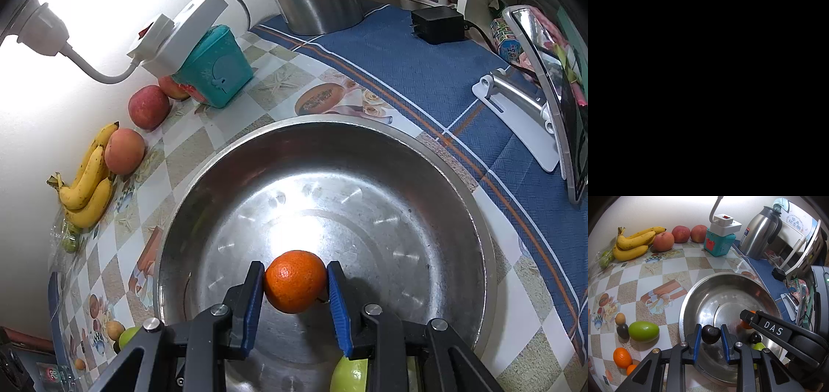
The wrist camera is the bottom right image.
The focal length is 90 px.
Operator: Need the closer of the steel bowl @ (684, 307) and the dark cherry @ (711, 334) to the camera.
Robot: dark cherry
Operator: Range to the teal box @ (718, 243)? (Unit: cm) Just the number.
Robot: 23.8
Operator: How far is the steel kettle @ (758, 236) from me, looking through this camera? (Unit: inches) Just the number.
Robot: 10.8
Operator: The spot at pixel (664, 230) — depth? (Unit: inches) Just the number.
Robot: 9.3
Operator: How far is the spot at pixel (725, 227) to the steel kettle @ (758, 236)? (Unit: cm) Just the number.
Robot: 20.5
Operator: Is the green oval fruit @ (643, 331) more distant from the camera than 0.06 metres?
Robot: yes
